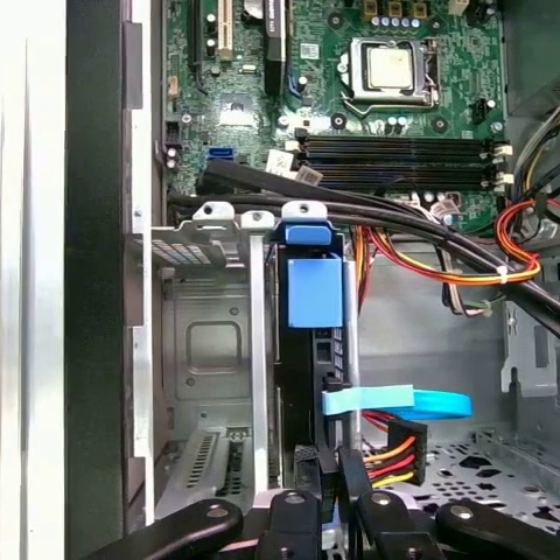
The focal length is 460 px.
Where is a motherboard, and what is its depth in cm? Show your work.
Location: (377, 93)
Edges: (165, 114), (503, 114)
Size in the image = 503 − 165 = 338 px
True size ≈ 24.7 cm
Distance from the camera = focal length × true size ÷ size in the image = 460 × 24.7 ÷ 338 = 33.6 cm
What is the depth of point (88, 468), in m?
0.149
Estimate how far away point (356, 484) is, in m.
0.121
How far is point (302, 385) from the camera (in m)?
0.179
